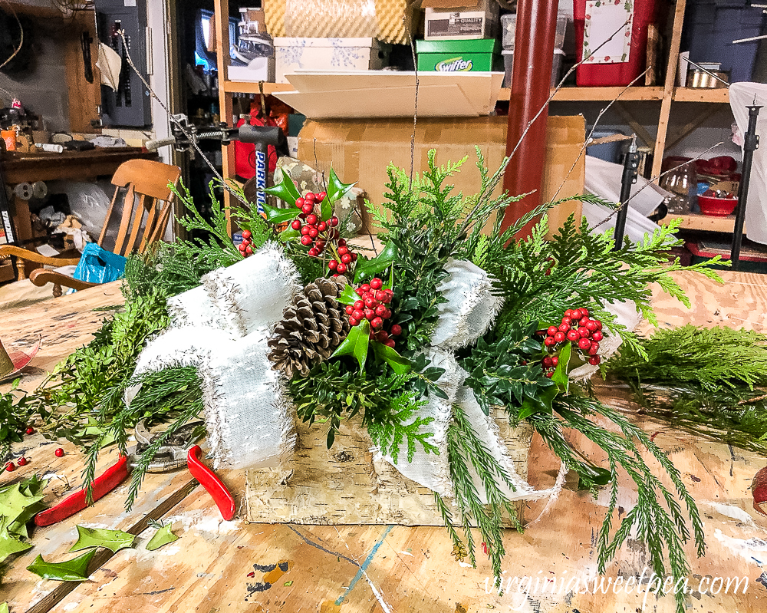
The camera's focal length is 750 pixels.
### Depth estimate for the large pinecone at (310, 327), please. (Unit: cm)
68.3

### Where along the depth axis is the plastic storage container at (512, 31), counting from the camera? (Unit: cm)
225.4

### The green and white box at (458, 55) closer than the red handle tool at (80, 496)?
No.

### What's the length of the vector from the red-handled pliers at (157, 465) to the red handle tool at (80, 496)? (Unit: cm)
8.6

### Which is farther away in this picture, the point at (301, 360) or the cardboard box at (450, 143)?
cardboard box at (450, 143)

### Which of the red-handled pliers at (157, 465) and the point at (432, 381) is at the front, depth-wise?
point at (432, 381)

